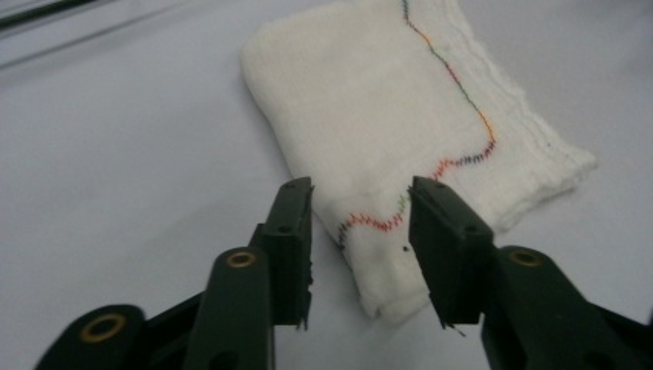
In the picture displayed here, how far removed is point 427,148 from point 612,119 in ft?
0.43

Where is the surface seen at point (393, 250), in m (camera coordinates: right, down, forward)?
(0.024, 0.024, 0.122)

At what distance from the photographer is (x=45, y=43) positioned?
0.549 ft

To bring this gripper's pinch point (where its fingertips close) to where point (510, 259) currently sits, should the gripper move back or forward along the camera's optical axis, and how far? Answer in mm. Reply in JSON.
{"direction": "back", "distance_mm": 46}

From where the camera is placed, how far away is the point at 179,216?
0.445 feet

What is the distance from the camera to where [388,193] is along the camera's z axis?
0.14 metres

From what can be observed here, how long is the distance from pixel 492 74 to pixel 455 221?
5.31 inches

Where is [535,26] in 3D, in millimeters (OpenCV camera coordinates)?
(142, -108, 227)

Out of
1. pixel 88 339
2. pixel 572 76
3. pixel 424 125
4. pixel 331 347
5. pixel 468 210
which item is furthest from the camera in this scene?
pixel 572 76

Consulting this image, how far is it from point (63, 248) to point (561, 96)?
26.0 centimetres

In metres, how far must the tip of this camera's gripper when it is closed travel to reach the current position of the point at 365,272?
0.03

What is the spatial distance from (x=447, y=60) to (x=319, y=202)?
0.10 m

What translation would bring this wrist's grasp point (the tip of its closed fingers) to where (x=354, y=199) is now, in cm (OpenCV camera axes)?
(0.1, -0.2, 1.9)

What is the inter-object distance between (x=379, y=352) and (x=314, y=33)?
14.8cm

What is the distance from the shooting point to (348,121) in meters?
0.15

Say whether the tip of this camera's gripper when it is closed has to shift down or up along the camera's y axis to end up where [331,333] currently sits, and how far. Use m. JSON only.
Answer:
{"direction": "down", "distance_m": 0.047}

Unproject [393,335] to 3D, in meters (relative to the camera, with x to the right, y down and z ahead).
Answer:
(0.025, 0.056, 0.125)

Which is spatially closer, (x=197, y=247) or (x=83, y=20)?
(x=197, y=247)

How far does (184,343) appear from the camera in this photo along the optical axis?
2.45 inches

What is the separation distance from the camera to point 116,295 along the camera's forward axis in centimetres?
11.9

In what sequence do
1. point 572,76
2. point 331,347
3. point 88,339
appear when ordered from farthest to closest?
point 572,76, point 331,347, point 88,339

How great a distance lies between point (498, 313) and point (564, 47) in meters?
0.23

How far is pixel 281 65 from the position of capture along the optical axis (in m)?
0.16

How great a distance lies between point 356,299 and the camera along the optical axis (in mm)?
129

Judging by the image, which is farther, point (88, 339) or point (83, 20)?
point (83, 20)

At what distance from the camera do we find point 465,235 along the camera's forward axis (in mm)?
71
